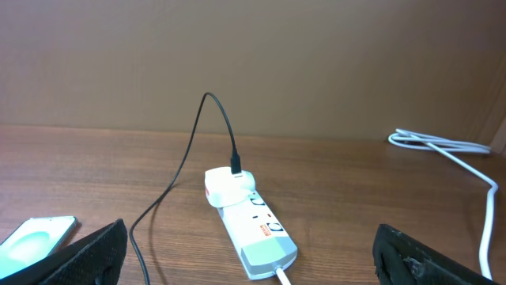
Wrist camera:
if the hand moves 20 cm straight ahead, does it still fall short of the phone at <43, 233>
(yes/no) No.
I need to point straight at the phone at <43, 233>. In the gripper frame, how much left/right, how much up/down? 10.4 in to the left, then 6.6 in down.
